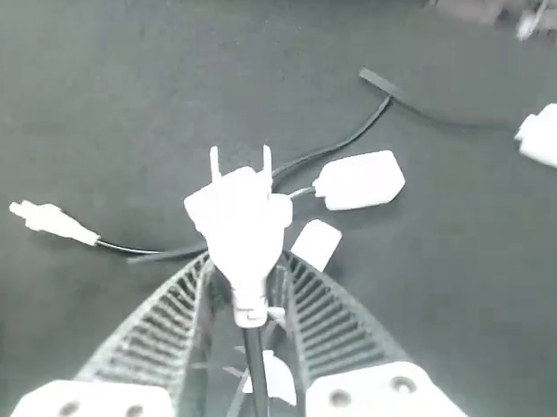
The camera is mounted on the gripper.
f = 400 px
Prompt: I'd like the distance from the camera to the point at <315, 28>. Measure in m. Leave out the unit.
Response: 0.369

Prompt: camera to the point at <110, 176> distance pls
Measure in m. Leave out the unit.
Response: 0.290

Prompt: how far away is the point at <27, 163> from the point at <515, 153>
Measure in m. Leave out the unit.
Response: 0.366

Prompt: Can you tell how far the point at <158, 391> is from the camera? Measure in m. Leave out the unit.
Response: 0.077

Prompt: What distance is the point at <450, 224> from the camera at? Measure in m. Leave out the unit.
Response: 0.289

Prompt: Give the 3D distance separating the point at <450, 224> and the point at <315, 28>. Measure in m. Leave out the unit.
Response: 0.212

Prompt: i need the depth for the point at <515, 153>
Measure in m. Leave out the unit.
Response: 0.317

